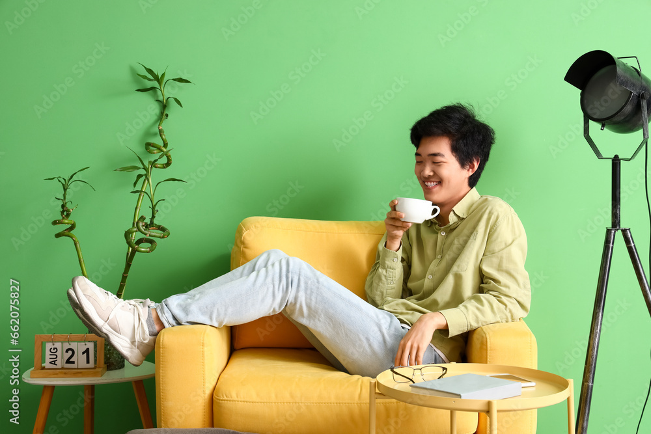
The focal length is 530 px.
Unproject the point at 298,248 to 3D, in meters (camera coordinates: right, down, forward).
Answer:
(-0.10, 0.11, 1.94)

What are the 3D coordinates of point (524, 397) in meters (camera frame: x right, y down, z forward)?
(0.39, 0.36, 1.04)

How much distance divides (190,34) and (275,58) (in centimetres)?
37

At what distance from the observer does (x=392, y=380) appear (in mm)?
1200

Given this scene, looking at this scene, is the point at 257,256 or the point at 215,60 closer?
the point at 257,256

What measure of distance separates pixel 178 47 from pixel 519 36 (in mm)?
1403

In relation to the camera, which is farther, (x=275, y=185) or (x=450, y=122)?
(x=275, y=185)

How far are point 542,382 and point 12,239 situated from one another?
2.04 m

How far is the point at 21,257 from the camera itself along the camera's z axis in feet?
7.10

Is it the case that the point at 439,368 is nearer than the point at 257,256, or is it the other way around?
the point at 439,368

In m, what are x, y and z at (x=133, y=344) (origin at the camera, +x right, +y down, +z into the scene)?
(-0.55, 0.37, 1.51)

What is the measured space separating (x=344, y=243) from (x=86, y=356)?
3.16 ft

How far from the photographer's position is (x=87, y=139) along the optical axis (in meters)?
2.17

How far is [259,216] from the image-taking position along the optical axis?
2078mm

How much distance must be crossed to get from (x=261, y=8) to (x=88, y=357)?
1.49m

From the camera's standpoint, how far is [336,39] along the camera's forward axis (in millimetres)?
2180

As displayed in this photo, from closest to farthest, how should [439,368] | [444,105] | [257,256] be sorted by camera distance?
[439,368] < [257,256] < [444,105]

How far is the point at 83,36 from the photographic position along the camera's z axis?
2.17 m

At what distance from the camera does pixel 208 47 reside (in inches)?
85.7

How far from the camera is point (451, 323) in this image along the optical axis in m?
1.48

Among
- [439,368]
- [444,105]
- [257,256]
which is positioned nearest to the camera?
[439,368]

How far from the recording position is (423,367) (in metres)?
1.30

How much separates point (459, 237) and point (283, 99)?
937 mm
